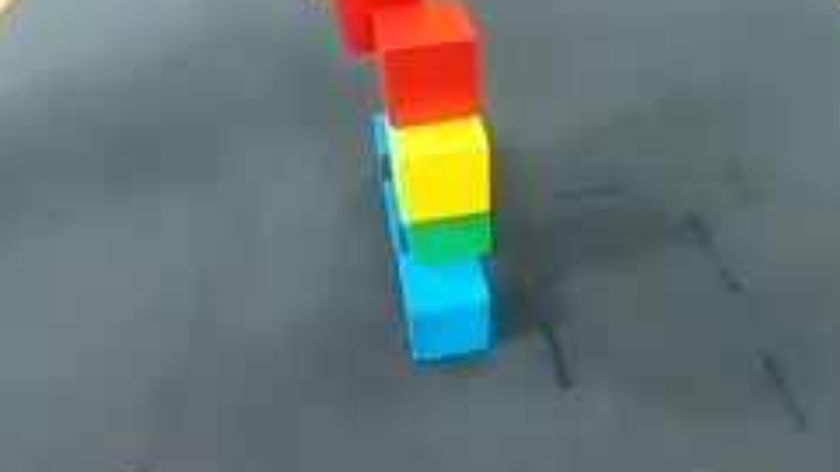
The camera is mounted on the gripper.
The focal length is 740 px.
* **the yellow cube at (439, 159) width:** 1.1 inches
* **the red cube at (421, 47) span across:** 1.2 inches
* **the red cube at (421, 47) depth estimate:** 8.6 inches
